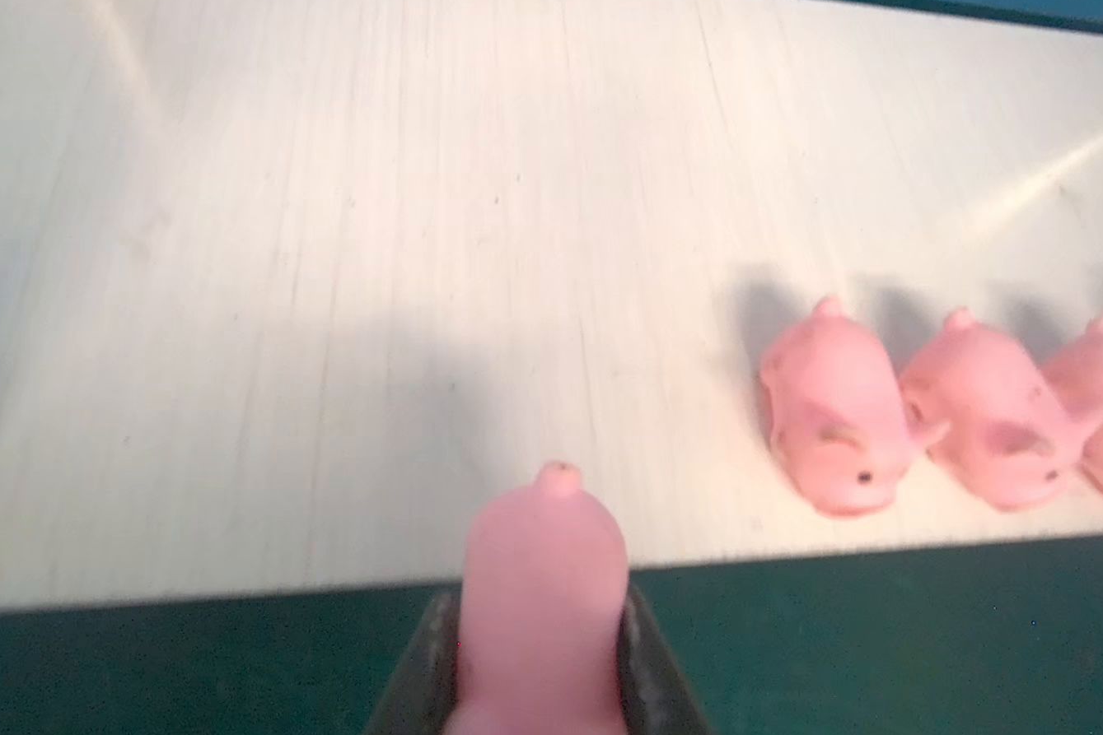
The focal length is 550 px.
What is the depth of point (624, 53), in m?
0.197
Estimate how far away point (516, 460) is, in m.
0.136
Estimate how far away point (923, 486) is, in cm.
15.1
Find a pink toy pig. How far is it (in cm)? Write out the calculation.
Pixel: (845, 435)
Edges: (781, 459), (894, 372)
Size in pixels = sqrt((894 - 781)^2 + (459 - 372)^2) = 143 px
Actual size ≈ 3.5 cm
Distance from the camera = focal length * actual size / size in pixels = 550 * 3.5 / 143 = 13.5 cm
